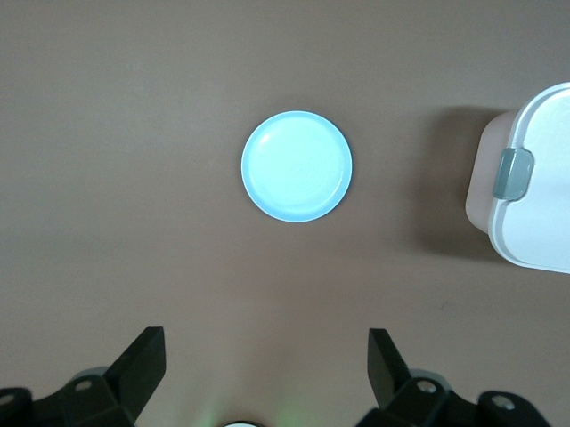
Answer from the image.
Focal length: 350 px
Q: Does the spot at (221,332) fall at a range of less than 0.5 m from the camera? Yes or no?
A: No
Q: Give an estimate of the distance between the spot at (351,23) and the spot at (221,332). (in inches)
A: 23.3 in
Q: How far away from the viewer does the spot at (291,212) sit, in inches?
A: 23.7 in
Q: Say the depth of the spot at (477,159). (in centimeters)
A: 55.2 cm
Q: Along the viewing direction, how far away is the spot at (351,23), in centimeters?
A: 54.5 cm
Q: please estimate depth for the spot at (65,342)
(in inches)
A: 27.1 in
